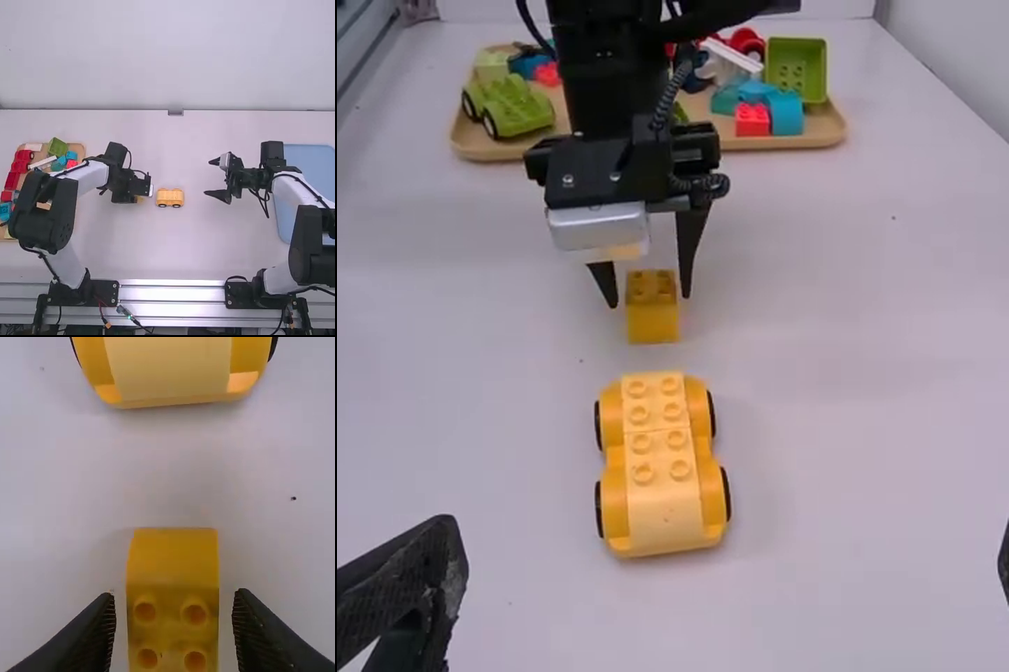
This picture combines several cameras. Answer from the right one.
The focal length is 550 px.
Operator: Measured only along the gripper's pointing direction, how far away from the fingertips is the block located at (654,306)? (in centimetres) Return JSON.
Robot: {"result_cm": 24.4}
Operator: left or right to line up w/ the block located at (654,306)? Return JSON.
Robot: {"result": "left"}
